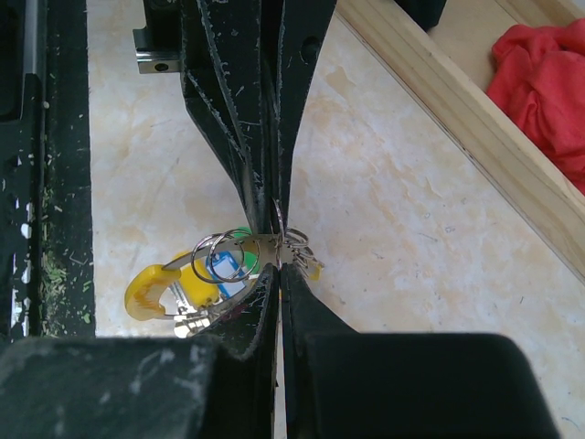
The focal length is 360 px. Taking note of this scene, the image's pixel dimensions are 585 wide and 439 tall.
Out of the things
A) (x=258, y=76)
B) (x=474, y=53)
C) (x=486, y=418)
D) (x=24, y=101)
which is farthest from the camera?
(x=474, y=53)

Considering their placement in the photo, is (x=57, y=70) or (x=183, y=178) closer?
(x=183, y=178)

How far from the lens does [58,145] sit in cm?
31.4

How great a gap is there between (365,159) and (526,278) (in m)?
0.191

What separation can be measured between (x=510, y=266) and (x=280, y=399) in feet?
1.117

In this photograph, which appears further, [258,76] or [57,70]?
[57,70]

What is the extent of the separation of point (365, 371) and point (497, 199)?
0.391 meters

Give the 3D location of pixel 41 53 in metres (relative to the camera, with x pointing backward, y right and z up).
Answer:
(-0.331, -0.234, 0.158)

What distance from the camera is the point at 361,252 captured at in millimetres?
315

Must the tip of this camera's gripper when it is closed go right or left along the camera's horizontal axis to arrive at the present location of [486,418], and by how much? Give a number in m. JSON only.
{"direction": "right", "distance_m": 0.020}

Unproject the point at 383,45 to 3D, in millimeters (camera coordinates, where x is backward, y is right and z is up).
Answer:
(-384, 98, 191)

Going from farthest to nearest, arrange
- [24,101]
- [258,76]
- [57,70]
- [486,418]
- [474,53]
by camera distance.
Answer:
[474,53] → [57,70] → [24,101] → [258,76] → [486,418]

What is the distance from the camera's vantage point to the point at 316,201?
1.061 ft

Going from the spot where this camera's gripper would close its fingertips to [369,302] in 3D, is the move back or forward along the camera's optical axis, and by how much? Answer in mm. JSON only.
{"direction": "forward", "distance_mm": 152}

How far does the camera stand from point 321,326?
3.27 inches

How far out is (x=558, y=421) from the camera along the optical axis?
0.297 m

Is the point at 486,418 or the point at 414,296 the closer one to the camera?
the point at 486,418

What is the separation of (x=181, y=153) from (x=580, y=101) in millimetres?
365

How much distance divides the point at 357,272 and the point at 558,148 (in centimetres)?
22.4

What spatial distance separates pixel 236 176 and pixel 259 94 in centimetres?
4.8

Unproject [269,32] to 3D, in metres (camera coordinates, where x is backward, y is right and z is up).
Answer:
(-0.119, -0.008, 0.063)

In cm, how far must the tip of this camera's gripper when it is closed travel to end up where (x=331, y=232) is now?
17.1

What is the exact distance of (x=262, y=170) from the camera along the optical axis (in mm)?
141

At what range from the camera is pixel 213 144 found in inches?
6.72

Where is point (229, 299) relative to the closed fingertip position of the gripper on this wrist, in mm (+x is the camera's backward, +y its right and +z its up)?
(-112, -42, -36)

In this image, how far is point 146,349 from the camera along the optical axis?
0.033 m

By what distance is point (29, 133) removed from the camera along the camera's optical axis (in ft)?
0.960
